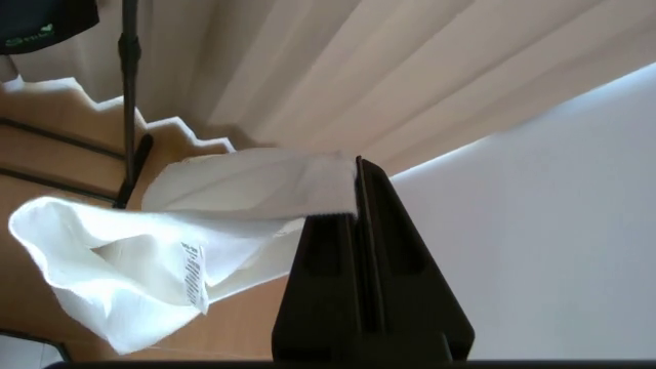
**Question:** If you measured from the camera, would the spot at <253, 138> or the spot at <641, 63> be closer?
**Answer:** In this photo, of the spot at <253, 138> and the spot at <641, 63>, the one closer to the camera is the spot at <641, 63>.

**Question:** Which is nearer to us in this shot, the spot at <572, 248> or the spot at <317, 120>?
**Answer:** Of the two, the spot at <572, 248> and the spot at <317, 120>, the one nearest the camera is the spot at <572, 248>.

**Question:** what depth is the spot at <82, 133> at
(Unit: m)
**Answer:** Looking through the camera, the spot at <82, 133> is about 1.127 meters away.

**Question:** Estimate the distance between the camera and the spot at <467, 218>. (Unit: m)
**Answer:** In camera coordinates, the spot at <467, 218> has a depth of 1.039 meters.

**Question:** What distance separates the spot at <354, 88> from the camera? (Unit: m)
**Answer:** From where the picture was taken, the spot at <354, 88> is about 0.946 meters away.

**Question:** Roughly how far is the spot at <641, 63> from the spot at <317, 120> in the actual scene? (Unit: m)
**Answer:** Measured point to point, the spot at <641, 63> and the spot at <317, 120> are 0.818 meters apart.

